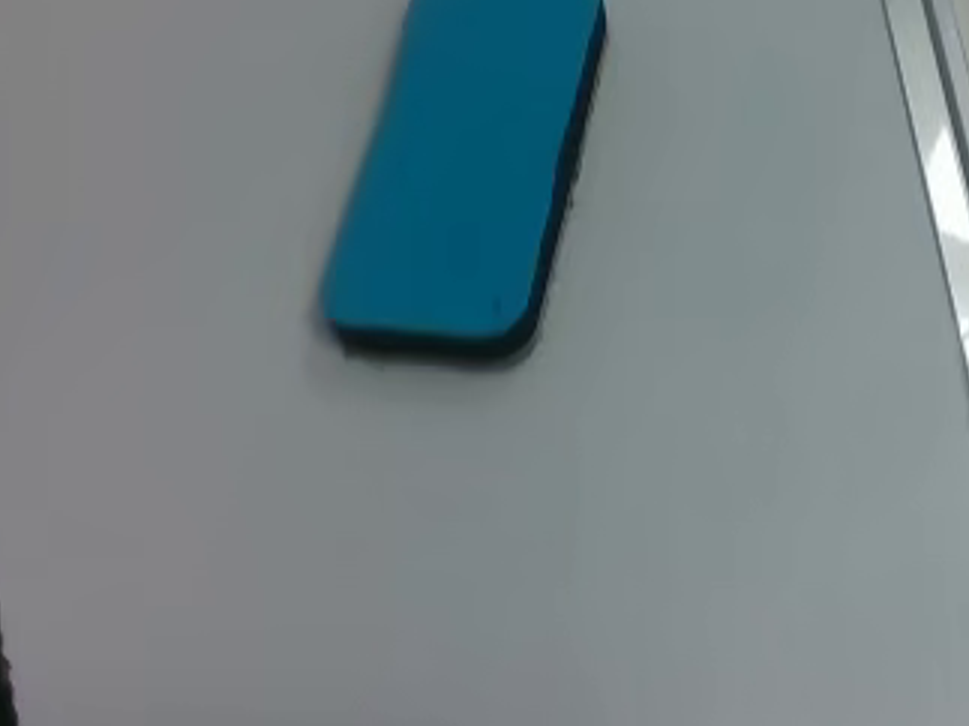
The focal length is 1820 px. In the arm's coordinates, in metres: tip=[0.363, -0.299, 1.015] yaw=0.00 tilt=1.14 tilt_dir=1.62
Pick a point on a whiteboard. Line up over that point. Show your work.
Whiteboard: pixel (637, 607)
Spot straight below the gripper: below the picture
Gap right in the picture ≈ -0.038 m
Gap up in the picture ≈ 0.132 m
Picture right, in the arm's axes = (cos(yaw), sin(yaw)) = (cos(0.00), sin(0.00)) = (1.000, 0.000)
Picture up, in the arm's axes = (-sin(yaw), cos(yaw)) = (0.000, 1.000)
Move = gap right × picture right + gap up × picture up = -0.038 × (1.000, 0.000) + 0.132 × (0.000, 1.000) = (-0.038, 0.132) m
Target = tip + move = (0.363, -0.299) + (-0.038, 0.132) = (0.325, -0.167) m
Length of the move = √((-0.038)² + 0.132²) = 0.137 m
Lined up to begin with (within 0.02 m)? 0.137 ≥ 0.02, so no
